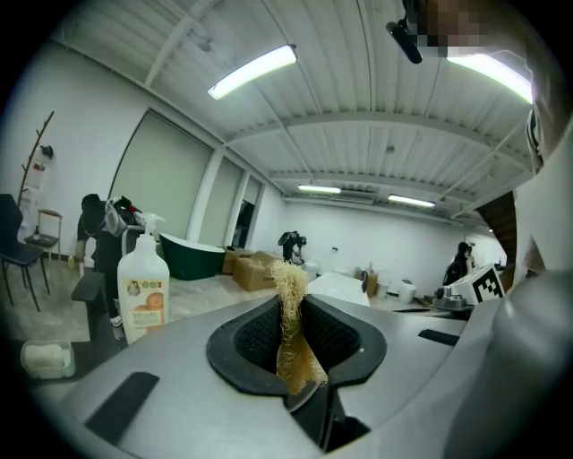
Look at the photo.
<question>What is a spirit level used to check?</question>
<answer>It is used to check whether a surface is perfectly horizontal or vertical.</answer>
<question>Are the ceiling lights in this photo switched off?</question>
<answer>No, the ceiling lights are on.</answer>
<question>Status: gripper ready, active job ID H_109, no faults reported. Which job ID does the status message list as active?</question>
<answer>H_109</answer>
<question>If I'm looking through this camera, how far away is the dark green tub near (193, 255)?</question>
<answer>approx. 1.87 m</answer>
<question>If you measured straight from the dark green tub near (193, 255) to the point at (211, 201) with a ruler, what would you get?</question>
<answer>approx. 1.44 m</answer>
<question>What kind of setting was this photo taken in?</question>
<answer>It was taken indoors, in a large room with white walls and a ribbed white ceiling.</answer>
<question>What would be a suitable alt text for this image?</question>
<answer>A fisheye view of a black gripper holding a tan, fibrous object, with a white pump bottle to the left.</answer>
